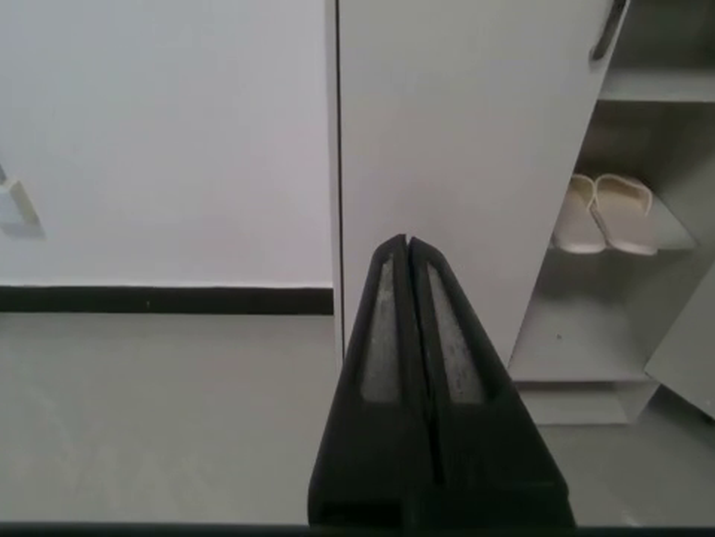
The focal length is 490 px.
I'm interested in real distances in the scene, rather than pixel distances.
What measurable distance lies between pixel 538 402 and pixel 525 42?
0.675 m

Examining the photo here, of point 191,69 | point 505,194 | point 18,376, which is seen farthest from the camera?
point 18,376

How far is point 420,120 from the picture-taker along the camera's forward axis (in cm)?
49.1

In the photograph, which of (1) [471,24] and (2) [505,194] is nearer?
(1) [471,24]

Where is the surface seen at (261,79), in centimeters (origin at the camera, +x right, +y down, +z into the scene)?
(-14.8, -29.2, 76.5)

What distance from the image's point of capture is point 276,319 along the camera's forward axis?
3.506ft

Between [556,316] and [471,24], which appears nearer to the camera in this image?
[471,24]

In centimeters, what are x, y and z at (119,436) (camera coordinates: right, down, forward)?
(-42.6, 30.1, 88.2)

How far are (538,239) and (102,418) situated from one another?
2.698ft

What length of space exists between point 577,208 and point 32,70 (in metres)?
0.860

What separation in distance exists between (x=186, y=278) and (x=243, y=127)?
37.0 cm

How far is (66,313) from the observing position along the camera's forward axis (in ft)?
3.534

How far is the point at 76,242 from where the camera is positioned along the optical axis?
971mm

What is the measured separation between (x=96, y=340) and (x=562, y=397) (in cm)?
94.6

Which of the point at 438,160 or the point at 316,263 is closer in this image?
the point at 438,160

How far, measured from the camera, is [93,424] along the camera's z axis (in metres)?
0.901

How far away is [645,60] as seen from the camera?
64.1 cm

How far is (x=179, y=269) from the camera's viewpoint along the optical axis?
101.2 centimetres

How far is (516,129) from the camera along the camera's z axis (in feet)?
1.646

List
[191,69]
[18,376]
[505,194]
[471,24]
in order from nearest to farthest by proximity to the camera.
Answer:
[471,24] → [505,194] → [191,69] → [18,376]

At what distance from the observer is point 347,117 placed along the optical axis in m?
0.484

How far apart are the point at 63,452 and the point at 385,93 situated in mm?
827

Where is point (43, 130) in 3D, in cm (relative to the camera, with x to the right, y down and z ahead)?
(-51.9, -22.9, 82.2)
